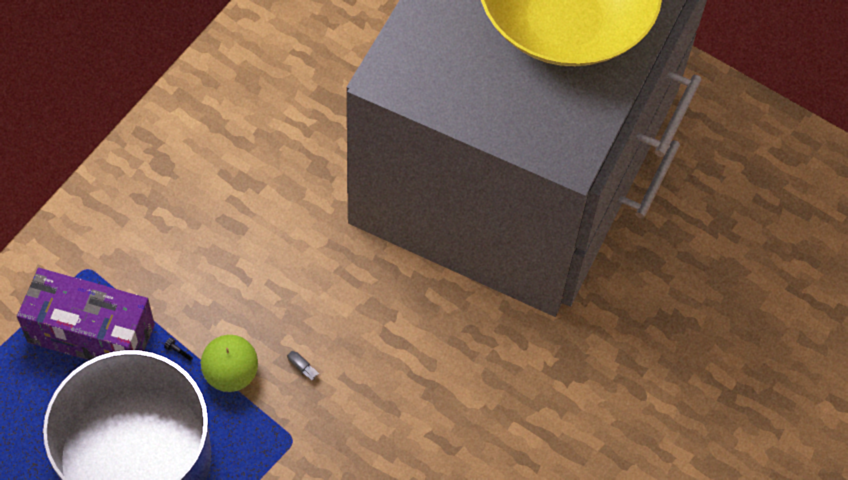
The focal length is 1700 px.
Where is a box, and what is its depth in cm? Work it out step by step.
Location: (83, 316)
Edge pixels: (22, 302), (149, 337)
Span in pixels = sqrt((149 - 22)^2 + (337 - 302)^2) = 132 px
Real span: about 14.5 cm
Distance = focal length * real span / span in pixels = 1700 * 14.5 / 132 = 186.7 cm
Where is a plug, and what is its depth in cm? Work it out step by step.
Location: (302, 366)
Edge pixels: (289, 353), (315, 378)
Span in pixels = sqrt((315 - 289)^2 + (378 - 353)^2) = 36 px
Real span: about 4.1 cm
Distance = focal length * real span / span in pixels = 1700 * 4.1 / 36 = 193.6 cm
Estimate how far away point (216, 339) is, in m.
1.876
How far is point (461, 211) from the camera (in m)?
1.851
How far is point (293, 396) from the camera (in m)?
1.902
